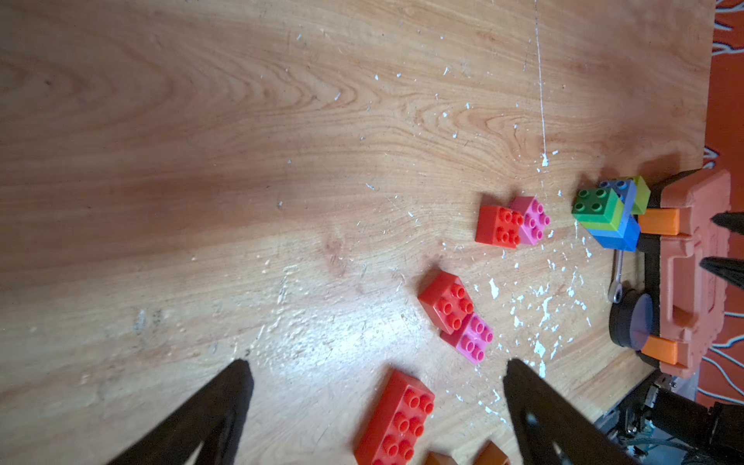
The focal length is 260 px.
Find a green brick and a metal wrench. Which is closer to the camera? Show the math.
Green brick: at (598, 205), depth ≈ 29.1 cm
Metal wrench: at (616, 288), depth ≈ 35.6 cm
Comparison: 29.1 < 35.6
Answer: green brick
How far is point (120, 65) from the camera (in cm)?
12.0
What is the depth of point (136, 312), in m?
0.127
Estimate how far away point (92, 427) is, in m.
0.123
